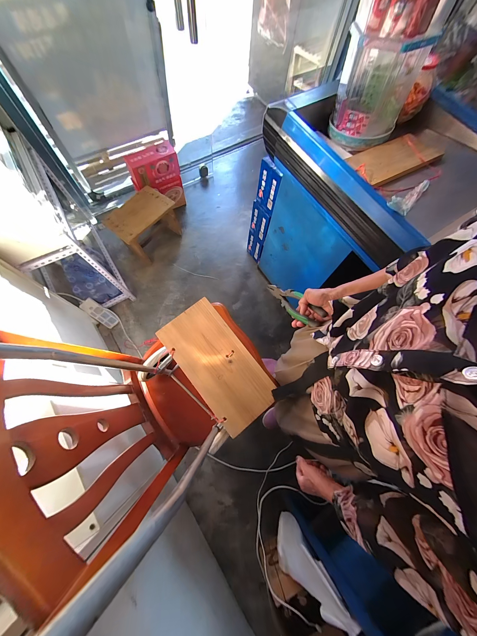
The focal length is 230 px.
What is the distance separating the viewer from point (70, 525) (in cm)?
33.7

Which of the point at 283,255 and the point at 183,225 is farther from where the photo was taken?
the point at 183,225

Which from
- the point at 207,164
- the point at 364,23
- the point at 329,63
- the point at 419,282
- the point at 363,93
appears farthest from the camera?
the point at 329,63

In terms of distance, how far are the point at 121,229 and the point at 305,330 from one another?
44.18 inches

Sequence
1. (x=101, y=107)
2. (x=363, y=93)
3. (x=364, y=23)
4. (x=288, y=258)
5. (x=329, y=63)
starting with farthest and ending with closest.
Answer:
1. (x=329, y=63)
2. (x=101, y=107)
3. (x=288, y=258)
4. (x=363, y=93)
5. (x=364, y=23)

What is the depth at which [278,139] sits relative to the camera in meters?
0.70

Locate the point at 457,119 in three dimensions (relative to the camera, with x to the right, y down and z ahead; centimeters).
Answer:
(74.0, -67.1, 77.5)

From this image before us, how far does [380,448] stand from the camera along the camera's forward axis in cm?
23.4

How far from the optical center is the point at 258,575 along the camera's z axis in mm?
1020

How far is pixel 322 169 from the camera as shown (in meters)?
0.64

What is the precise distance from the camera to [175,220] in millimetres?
1499

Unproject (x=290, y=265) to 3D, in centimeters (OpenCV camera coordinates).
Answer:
(25.1, -25.1, 109.8)

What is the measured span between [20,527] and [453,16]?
232.9 cm

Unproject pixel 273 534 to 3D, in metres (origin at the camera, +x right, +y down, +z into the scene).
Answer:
(0.158, 0.964, 1.021)

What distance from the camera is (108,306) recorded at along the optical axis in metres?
1.25

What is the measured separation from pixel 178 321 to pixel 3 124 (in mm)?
1073

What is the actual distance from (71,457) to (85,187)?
1696 mm

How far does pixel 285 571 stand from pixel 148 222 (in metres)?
1.60

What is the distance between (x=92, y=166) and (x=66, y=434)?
2.04 meters

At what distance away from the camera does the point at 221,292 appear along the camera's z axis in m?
1.40

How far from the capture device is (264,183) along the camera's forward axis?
97.7 centimetres

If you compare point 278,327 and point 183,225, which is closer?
point 278,327
